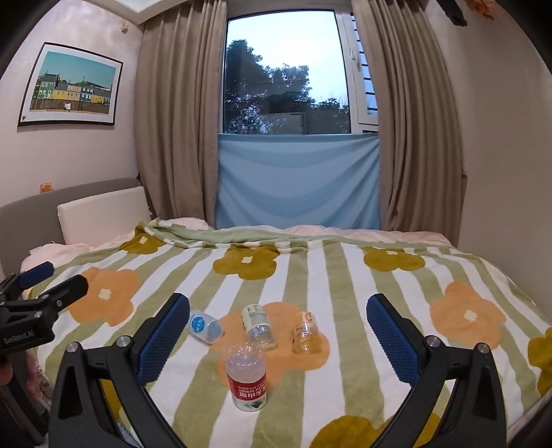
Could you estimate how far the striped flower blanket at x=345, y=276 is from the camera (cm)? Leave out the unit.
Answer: 66.6
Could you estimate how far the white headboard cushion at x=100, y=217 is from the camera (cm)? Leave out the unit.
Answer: 86.8
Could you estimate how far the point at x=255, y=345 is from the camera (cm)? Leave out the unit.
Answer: 39.4
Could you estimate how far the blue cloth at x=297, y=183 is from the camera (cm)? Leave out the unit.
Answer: 129.5
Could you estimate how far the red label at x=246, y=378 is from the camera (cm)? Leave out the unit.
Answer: 24.8
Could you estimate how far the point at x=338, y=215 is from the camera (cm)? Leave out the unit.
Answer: 132.8
